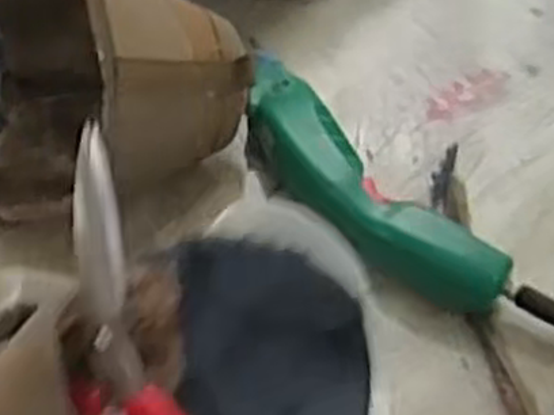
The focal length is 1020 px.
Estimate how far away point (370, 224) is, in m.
0.602
